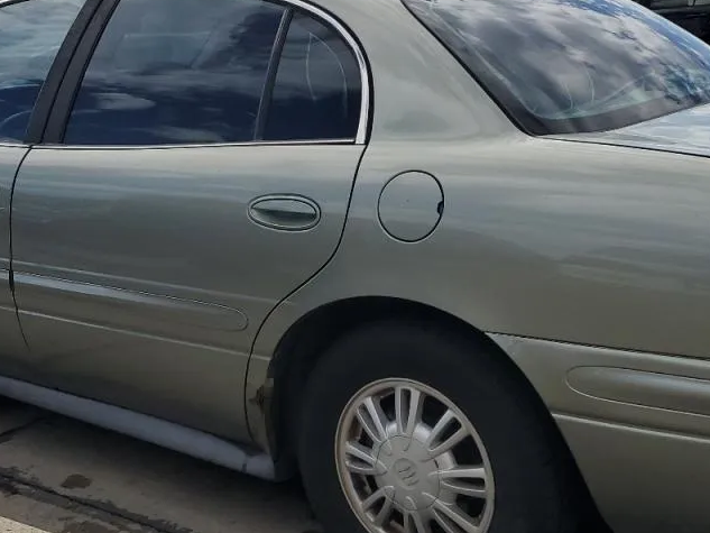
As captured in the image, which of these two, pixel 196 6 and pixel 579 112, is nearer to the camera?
pixel 579 112

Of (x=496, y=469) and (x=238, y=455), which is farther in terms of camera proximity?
(x=238, y=455)

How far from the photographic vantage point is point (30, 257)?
11.4ft

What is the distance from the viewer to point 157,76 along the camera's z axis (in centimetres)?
341

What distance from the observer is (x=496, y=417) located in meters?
2.58

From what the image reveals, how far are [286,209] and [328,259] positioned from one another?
19 centimetres

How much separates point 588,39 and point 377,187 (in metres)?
0.89

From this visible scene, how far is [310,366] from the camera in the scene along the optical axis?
9.82ft

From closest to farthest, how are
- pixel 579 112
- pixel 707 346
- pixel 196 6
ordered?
1. pixel 707 346
2. pixel 579 112
3. pixel 196 6

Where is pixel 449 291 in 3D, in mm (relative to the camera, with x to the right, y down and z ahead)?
(211, 55, 2594)

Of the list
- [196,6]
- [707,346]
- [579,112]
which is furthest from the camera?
[196,6]

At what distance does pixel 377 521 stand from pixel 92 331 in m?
1.04

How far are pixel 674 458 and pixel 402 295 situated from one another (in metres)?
0.70

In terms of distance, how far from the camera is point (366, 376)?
2792 millimetres

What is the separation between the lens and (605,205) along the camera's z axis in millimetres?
2445

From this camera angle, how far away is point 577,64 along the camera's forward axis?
3065 mm

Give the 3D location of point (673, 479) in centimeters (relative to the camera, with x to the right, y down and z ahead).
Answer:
(66, 44, 242)

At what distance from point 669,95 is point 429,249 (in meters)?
0.96

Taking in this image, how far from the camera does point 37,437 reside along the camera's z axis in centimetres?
415

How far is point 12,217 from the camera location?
353 centimetres

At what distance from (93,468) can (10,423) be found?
60 cm

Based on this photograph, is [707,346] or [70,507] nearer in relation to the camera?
[707,346]

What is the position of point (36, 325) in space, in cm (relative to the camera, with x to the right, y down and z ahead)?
(-96, 18, 354)
